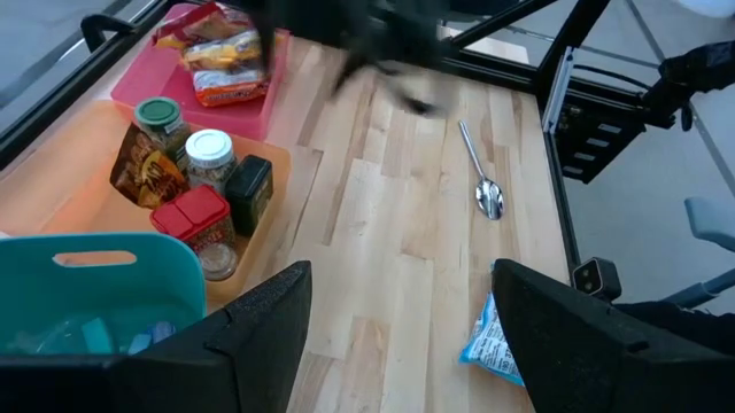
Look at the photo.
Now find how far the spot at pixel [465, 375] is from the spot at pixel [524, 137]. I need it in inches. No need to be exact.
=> 17in
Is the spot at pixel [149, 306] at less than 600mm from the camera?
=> yes
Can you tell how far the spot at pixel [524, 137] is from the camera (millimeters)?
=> 653mm
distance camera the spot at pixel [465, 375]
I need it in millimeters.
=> 396mm
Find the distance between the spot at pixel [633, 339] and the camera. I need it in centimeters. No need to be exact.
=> 6cm
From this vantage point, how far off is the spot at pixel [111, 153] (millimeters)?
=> 482mm
